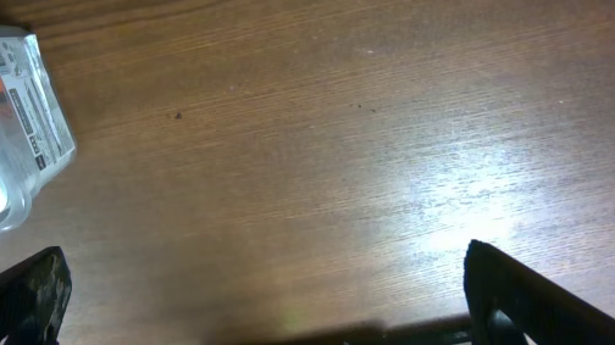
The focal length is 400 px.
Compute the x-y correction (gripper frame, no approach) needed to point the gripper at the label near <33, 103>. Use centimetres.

15 cm to the left, 3 cm down

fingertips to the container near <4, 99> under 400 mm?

yes

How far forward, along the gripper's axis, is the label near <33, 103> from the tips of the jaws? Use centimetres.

18 cm

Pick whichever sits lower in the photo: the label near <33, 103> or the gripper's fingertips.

the gripper's fingertips

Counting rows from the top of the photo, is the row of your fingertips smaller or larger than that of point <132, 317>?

smaller

